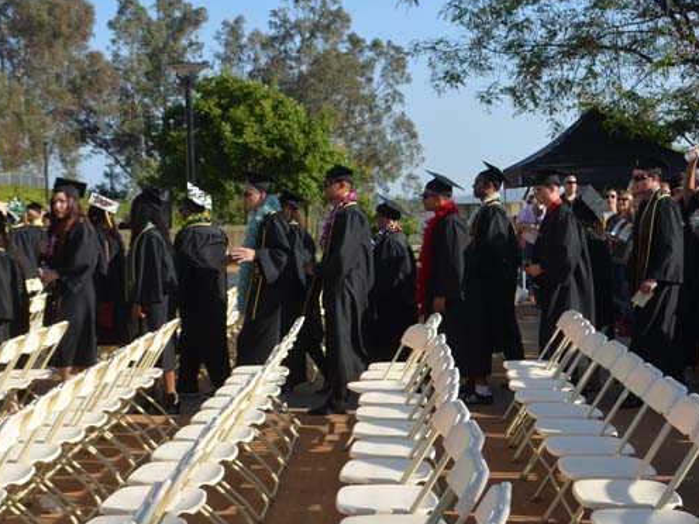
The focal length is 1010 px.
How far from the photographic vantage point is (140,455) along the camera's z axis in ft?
18.9

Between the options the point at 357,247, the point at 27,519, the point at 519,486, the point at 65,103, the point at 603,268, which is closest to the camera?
the point at 27,519

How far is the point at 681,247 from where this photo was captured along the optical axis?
22.3 feet

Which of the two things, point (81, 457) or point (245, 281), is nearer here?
point (81, 457)

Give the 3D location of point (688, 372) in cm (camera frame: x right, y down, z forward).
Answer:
(277, 90, 840)

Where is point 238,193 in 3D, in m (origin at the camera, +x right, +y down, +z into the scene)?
(-2.88, -1.78, 25.98)

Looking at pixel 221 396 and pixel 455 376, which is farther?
pixel 221 396

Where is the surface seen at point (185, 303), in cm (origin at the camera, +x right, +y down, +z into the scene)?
(-124, 31, 755)

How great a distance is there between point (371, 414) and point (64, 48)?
147 feet

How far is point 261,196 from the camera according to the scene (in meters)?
7.47

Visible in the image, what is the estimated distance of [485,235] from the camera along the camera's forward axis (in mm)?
7535

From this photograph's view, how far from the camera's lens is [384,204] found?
7.78 meters

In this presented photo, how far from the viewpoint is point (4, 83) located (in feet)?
147

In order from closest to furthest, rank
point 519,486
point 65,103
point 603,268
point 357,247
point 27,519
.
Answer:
point 27,519
point 519,486
point 357,247
point 603,268
point 65,103

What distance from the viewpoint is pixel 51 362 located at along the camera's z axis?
291 inches

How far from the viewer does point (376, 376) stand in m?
6.29

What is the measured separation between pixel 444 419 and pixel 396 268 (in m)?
4.24

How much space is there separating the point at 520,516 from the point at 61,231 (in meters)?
4.04

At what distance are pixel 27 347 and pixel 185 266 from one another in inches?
80.6

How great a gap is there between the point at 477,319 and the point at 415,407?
2.18 metres

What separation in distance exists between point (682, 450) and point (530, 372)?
3.14 feet

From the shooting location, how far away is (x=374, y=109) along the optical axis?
45.7 meters

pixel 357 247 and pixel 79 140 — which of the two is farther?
pixel 79 140
